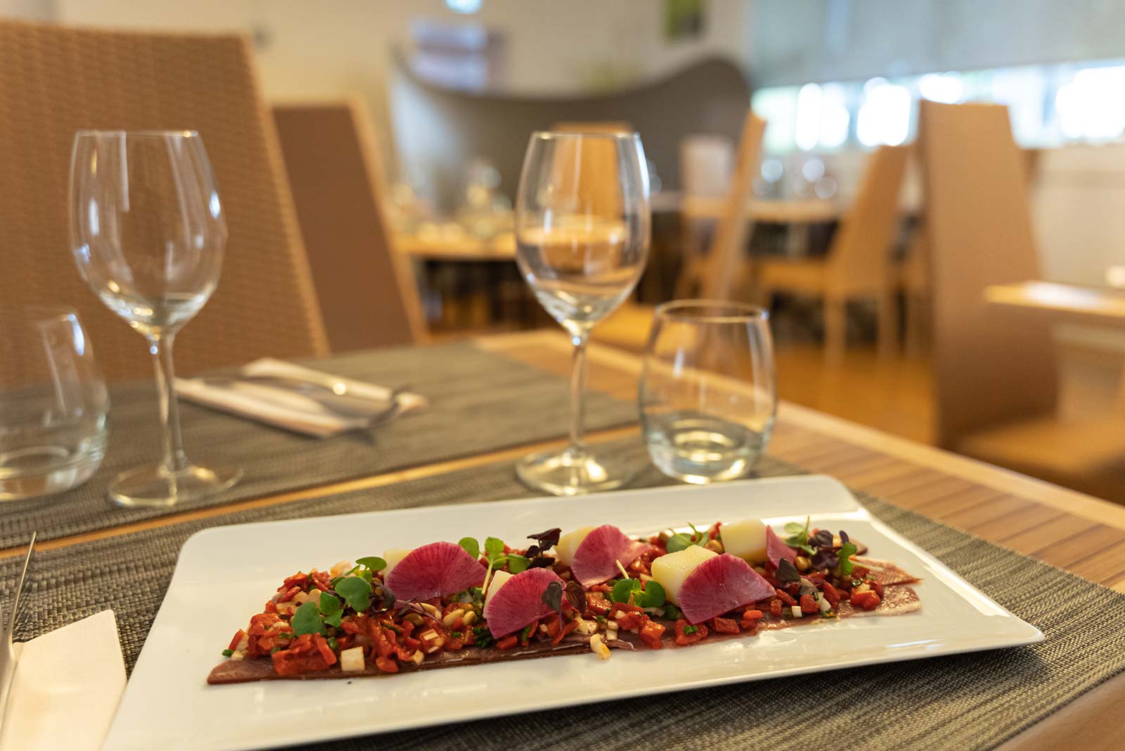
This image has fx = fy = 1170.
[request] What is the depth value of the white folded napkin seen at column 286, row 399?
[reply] approximately 80.5cm
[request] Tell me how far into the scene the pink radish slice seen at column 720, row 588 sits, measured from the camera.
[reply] approximately 50.0cm
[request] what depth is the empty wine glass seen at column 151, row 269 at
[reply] approximately 64.1cm
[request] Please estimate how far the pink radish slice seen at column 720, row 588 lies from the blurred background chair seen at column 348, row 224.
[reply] approximately 105.5cm
